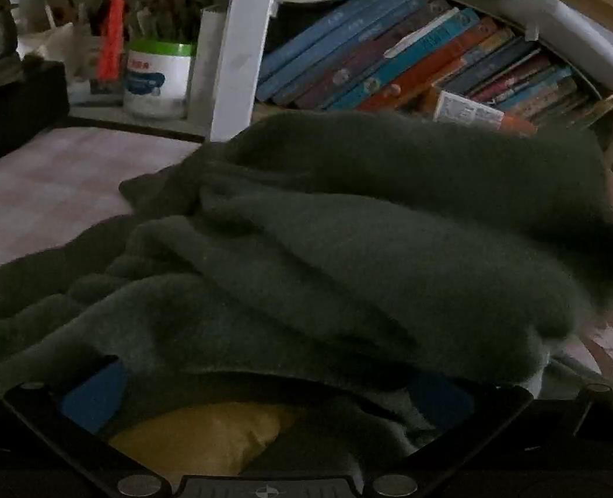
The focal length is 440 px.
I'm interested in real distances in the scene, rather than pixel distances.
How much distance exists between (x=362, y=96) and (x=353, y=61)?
0.04 m

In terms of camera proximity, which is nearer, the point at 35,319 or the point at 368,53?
the point at 35,319

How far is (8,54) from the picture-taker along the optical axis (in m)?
0.32

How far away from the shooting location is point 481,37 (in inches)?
18.82

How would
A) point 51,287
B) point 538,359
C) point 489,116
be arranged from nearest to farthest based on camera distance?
point 538,359
point 51,287
point 489,116

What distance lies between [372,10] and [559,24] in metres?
0.23

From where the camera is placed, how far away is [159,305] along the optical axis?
11.9 cm

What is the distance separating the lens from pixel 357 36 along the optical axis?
48.2 cm

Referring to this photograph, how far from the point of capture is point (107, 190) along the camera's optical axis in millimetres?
312

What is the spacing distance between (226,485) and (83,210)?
0.27m

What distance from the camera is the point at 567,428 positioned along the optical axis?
0.225ft

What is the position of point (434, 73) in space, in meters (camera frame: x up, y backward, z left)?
(0.218, -0.496, -0.163)

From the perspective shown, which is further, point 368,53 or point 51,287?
point 368,53

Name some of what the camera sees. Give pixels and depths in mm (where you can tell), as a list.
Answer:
- green lid (163, 48): 459 mm
- dark green garment (326, 259)

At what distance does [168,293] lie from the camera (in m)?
0.12

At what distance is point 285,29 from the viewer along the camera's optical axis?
0.50m

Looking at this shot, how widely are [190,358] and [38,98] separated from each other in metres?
0.42

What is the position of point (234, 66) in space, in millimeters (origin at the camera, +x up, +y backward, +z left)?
(187, -414, 71)
